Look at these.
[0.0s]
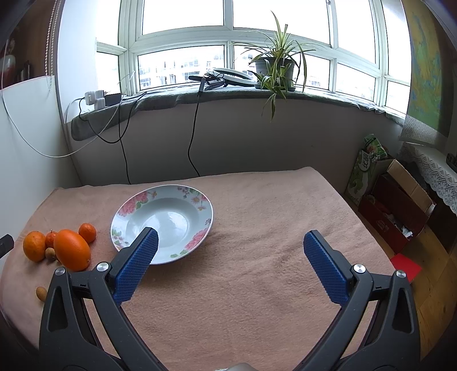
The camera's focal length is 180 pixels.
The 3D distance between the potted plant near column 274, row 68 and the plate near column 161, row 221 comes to 419 mm.
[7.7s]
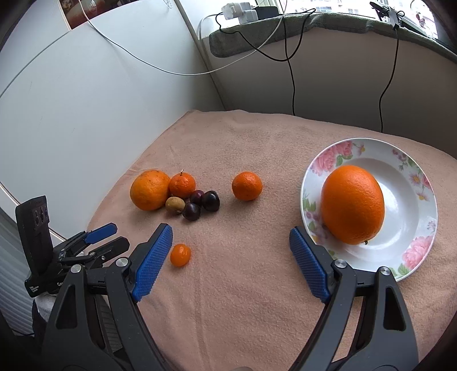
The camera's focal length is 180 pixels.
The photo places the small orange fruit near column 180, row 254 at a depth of 185 mm.
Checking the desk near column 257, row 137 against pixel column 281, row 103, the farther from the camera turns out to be pixel column 281, row 103.
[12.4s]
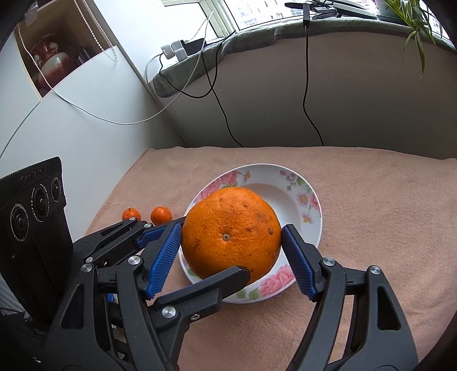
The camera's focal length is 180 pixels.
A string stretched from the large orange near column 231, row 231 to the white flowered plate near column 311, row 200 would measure 116 mm.
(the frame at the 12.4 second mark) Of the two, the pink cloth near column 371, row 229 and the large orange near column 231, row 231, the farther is the pink cloth.
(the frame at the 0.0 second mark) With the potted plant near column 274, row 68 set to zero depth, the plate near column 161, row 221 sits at -66 mm.
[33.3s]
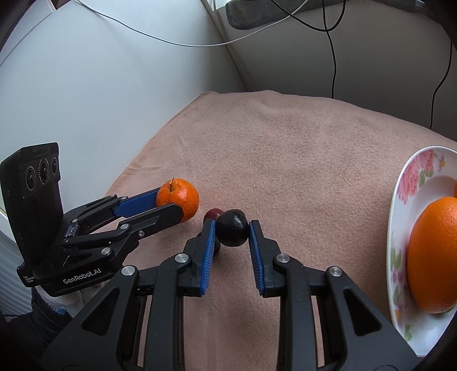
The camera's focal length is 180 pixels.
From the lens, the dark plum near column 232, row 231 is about 114 mm away.
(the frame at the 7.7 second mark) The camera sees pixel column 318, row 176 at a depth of 182 mm.
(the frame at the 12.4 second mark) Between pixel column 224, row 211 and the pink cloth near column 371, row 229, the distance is 172 mm.
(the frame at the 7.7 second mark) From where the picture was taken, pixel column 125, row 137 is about 346 mm away.
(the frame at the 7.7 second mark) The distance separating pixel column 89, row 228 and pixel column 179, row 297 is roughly 298 mm.
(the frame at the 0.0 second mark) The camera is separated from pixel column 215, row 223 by 293 mm.
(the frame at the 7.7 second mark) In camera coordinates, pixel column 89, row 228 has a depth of 297 mm.
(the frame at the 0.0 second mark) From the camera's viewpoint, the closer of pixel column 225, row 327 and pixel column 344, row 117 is pixel column 225, row 327.
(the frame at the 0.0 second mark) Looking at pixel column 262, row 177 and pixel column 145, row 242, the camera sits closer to pixel column 145, row 242.
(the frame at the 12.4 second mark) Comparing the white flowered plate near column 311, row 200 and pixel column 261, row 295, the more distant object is the white flowered plate near column 311, row 200.
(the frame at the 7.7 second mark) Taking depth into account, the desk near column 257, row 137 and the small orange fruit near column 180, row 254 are 221 mm apart.
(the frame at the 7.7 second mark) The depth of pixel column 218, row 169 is 282 mm.
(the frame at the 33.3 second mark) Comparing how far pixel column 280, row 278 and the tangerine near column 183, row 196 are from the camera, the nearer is pixel column 280, row 278.
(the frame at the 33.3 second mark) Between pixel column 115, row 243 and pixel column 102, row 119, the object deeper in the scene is pixel column 102, row 119.
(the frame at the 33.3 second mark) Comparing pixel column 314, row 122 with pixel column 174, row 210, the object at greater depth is pixel column 314, row 122.
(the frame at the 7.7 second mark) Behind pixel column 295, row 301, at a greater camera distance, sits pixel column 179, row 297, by 36 mm.
